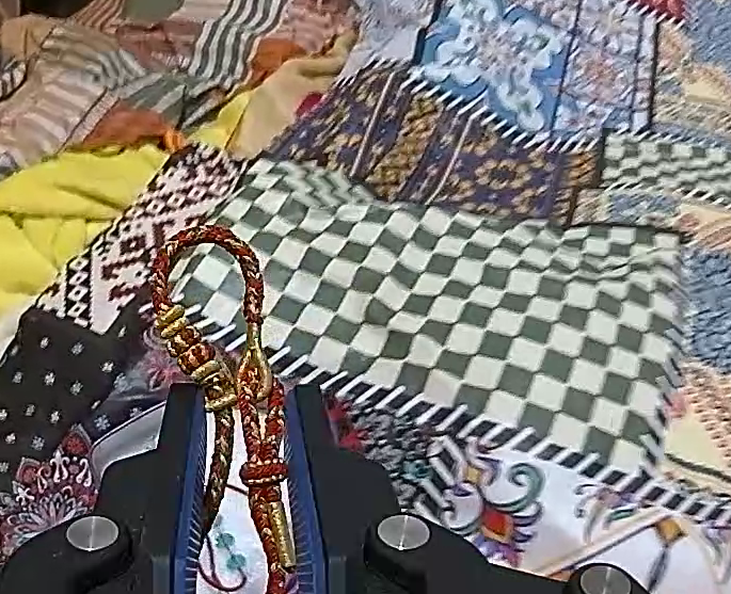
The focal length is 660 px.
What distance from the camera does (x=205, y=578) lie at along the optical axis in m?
0.224

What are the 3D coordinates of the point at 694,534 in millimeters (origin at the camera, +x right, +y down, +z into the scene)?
(137, 96, 231)

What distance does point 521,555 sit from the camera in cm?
24.6

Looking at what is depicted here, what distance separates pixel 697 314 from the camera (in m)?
0.311

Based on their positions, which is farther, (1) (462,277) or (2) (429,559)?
(1) (462,277)

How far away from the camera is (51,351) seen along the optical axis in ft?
1.041

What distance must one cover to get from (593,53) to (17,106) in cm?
67.3

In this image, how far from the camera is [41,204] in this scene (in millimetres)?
438

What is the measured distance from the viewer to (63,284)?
35.2 cm

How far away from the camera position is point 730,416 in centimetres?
27.1

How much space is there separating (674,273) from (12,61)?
34.85 inches

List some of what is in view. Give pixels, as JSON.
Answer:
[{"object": "red-and-gold braided bracelet", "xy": [194, 263]}]

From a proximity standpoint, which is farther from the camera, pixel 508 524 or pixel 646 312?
pixel 646 312

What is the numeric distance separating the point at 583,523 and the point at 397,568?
0.192m

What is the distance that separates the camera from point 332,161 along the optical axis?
47.2 centimetres

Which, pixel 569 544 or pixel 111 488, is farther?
pixel 569 544

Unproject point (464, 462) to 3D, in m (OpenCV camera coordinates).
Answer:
(0.042, 0.068, 0.265)

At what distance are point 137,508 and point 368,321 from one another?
23.4cm
